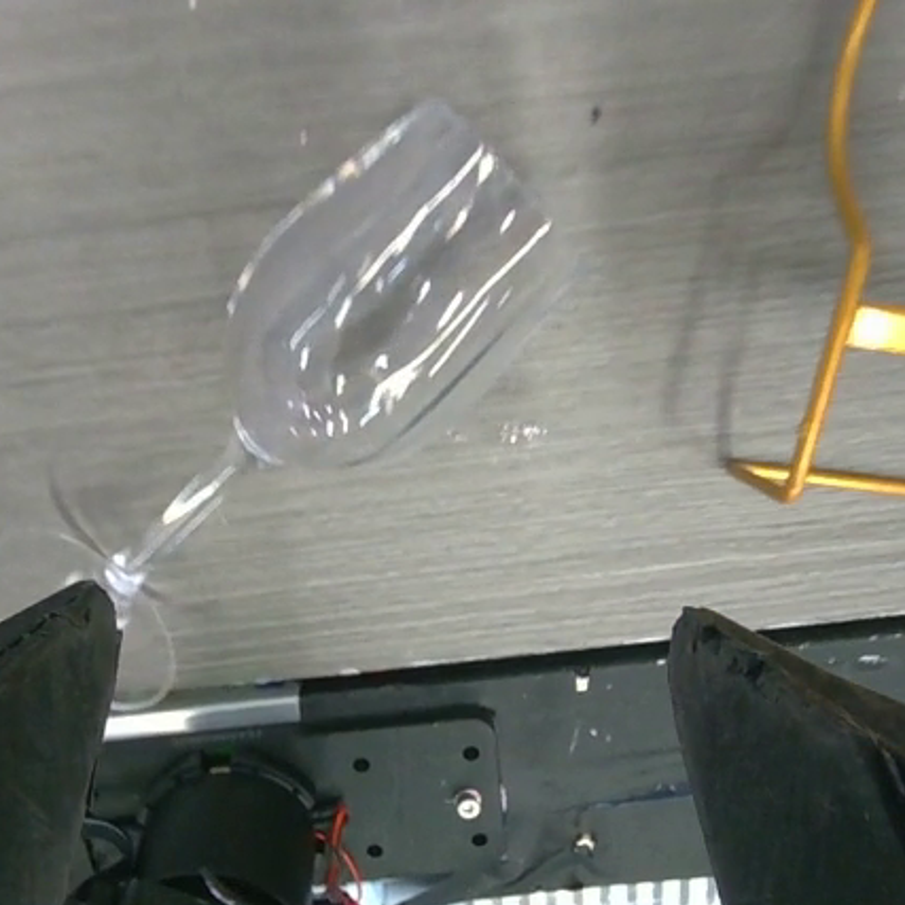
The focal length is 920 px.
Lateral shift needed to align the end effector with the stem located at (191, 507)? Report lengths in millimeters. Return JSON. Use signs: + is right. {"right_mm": -70}
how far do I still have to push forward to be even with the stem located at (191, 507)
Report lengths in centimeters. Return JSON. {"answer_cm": 11.5}
